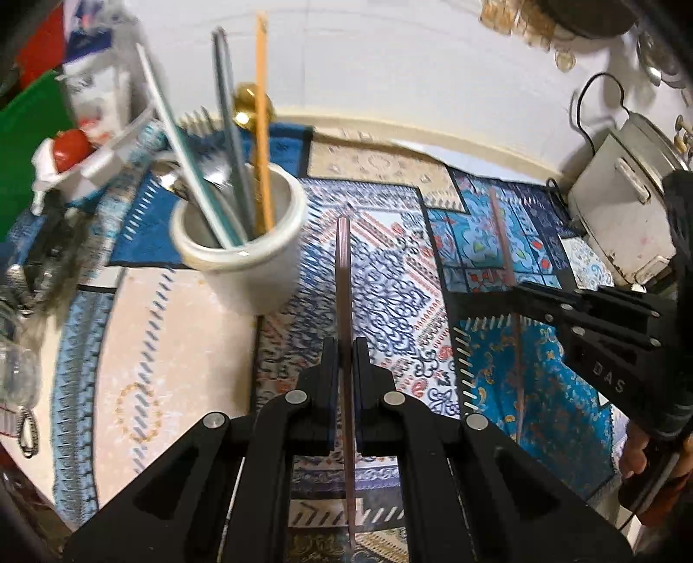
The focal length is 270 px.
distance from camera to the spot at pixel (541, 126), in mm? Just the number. 318
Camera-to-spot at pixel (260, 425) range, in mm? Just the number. 62
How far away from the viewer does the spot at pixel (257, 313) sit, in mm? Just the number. 214
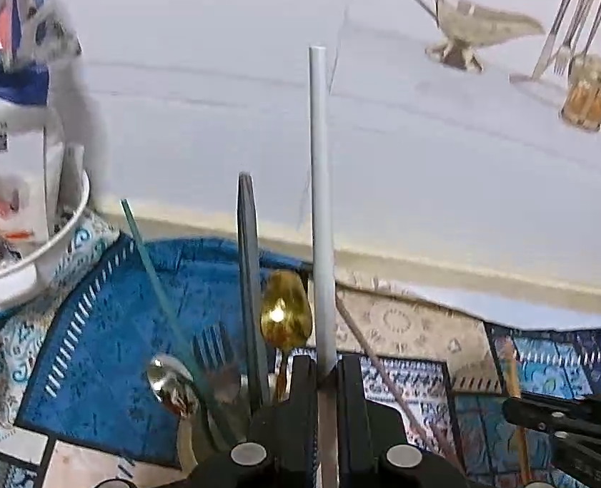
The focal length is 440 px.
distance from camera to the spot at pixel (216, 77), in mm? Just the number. 365
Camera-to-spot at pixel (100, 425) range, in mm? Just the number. 309
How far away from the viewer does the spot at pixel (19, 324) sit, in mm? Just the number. 329
